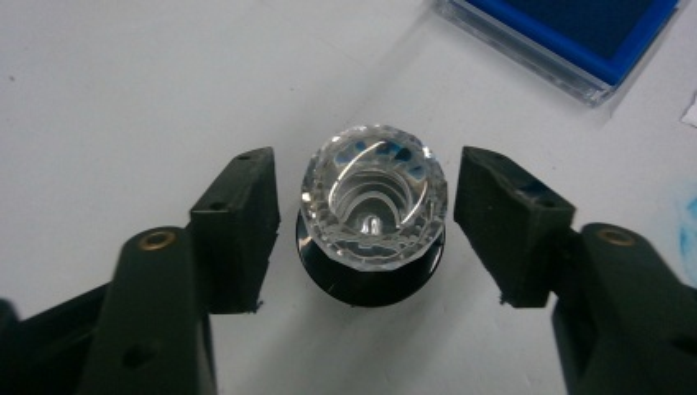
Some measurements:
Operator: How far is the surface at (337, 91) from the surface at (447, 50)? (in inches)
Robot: It's about 2.2 inches.
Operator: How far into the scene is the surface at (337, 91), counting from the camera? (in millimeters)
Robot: Roughly 166 millimeters.
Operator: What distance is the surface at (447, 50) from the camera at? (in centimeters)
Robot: That's 16.7 centimeters.
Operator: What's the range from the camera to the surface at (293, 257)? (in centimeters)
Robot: Approximately 14.8 centimeters.
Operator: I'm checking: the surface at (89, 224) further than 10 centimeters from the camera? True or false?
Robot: true
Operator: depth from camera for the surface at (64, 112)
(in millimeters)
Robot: Maybe 172 millimeters.
